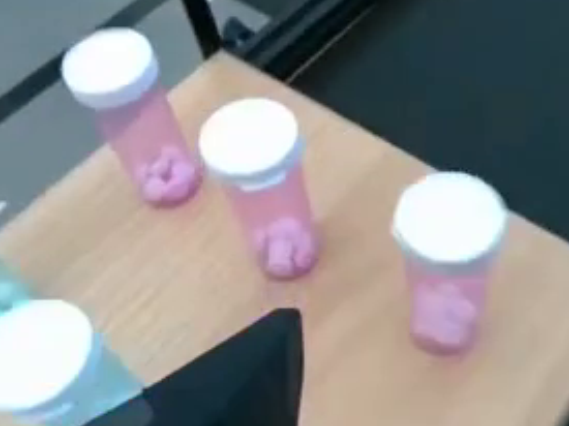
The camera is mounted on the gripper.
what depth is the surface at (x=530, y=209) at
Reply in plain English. Along the camera's viewing axis, the surface at (x=530, y=209) is 27.5 centimetres out.
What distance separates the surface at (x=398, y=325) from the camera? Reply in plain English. The estimated depth of the surface at (x=398, y=325) from the camera is 20.8 centimetres.
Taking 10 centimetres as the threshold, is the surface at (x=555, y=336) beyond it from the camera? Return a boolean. true
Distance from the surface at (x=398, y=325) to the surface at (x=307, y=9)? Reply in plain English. Between the surface at (x=307, y=9) and the surface at (x=398, y=325), the distance is 19.6 centimetres.
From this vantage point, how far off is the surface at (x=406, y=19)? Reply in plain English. The surface at (x=406, y=19) is at a depth of 35.3 centimetres.
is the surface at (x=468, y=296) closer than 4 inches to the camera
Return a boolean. false
